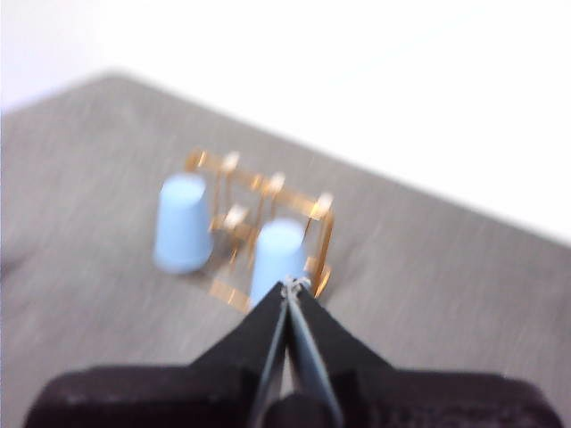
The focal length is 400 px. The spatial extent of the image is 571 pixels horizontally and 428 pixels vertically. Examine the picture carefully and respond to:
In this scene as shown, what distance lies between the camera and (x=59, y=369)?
48.6cm

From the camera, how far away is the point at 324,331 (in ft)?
0.312

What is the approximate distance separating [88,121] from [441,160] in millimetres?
760

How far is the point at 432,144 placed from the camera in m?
0.812

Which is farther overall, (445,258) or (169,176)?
(169,176)

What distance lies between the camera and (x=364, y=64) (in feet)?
2.563

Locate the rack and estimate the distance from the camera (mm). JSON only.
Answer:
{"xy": [314, 208], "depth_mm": 512}

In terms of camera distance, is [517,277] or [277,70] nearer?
[517,277]

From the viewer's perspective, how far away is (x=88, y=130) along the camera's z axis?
2.835ft

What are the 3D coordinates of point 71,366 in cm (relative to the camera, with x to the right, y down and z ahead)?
(-26.8, 18.8, 49.0)

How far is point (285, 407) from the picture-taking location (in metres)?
0.087

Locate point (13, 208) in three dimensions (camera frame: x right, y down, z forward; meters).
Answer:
(-0.466, -0.007, 0.675)

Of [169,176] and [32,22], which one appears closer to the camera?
[169,176]

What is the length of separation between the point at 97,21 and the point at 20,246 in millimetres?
674

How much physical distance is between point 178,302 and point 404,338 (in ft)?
1.072

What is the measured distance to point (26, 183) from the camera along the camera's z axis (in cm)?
72.3

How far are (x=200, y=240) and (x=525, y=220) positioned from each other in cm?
64.6

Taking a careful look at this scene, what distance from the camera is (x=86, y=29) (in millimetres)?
1052
